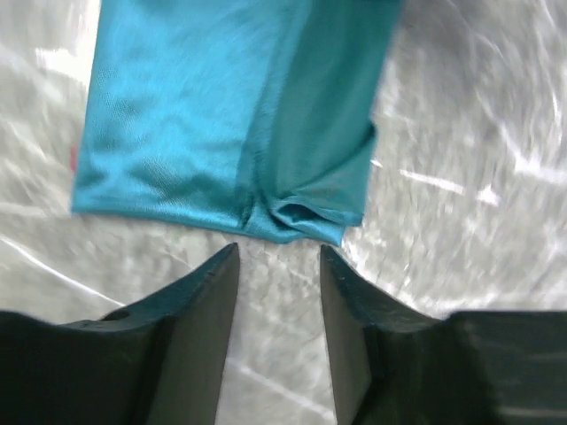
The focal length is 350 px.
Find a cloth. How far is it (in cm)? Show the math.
Pixel: (227, 121)
Opposite edges: (90, 84), (373, 126)
Size in the image = √((373 - 90)² + (126 - 84)²) = 286 px
Real size ≈ 17.1 cm
Depth = focal length × real size / size in the image = 350 × 17.1 / 286 = 20.9 cm
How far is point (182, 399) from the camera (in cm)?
7.4
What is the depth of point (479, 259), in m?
0.284
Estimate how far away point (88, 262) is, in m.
0.200
